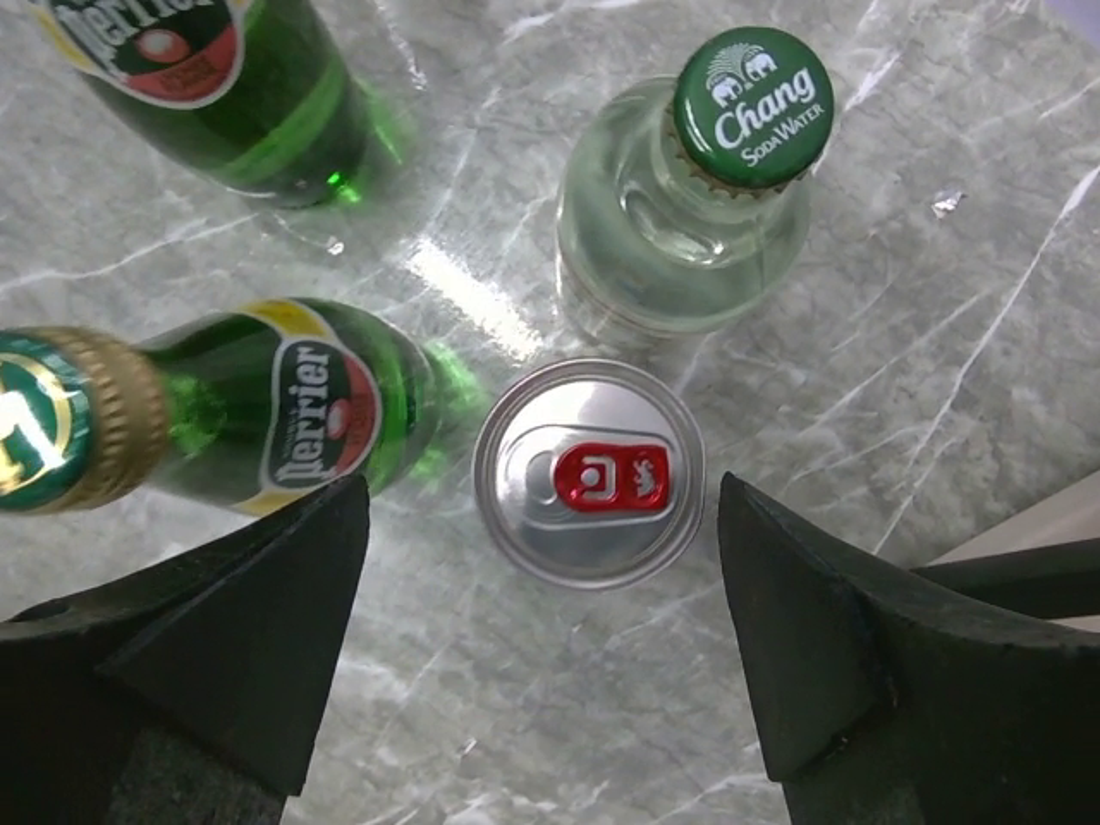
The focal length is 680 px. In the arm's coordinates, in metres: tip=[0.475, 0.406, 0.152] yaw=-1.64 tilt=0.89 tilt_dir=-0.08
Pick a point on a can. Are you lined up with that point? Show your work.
Can: pixel (590, 463)
Where the gripper would land if lowered straight down: (538, 492)
Error right in the picture ≈ 0.011 m
Error up in the picture ≈ 0.007 m
Picture right, in the arm's axes = (cos(yaw), sin(yaw)) = (cos(-1.64), sin(-1.64)) = (-0.069, -0.998)
Picture up, in the arm's axes = (-sin(yaw), cos(yaw)) = (0.998, -0.069)
Move = error right × picture right + error up × picture up = 0.011 × (-0.069, -0.998) + 0.007 × (0.998, -0.069) = (0.006, -0.011) m
New position = tip + move = (0.475, 0.406) + (0.006, -0.011) = (0.481, 0.395) m
Distance to move = √(0.006² + (-0.011)²) = 0.013 m
Lined up (within 0.02 m)? 0.013 < 0.02, so yes
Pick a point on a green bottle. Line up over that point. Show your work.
Green bottle: pixel (262, 403)
Where the gripper would land if lowered straight down: (538, 492)
Error right in the picture ≈ -0.055 m
Error up in the picture ≈ 0.019 m
Picture right, in the arm's axes = (cos(yaw), sin(yaw)) = (cos(-1.64), sin(-1.64)) = (-0.069, -0.998)
Picture up, in the arm's axes = (-sin(yaw), cos(yaw)) = (0.998, -0.069)
Move = error right × picture right + error up × picture up = -0.055 × (-0.069, -0.998) + 0.019 × (0.998, -0.069) = (0.023, 0.054) m
New position = tip + move = (0.475, 0.406) + (0.023, 0.054) = (0.498, 0.460) m
Distance to move = √(0.023² + 0.054²) = 0.059 m
Lined up before moving (within 0.02 m)? 0.059 ≥ 0.02, so no
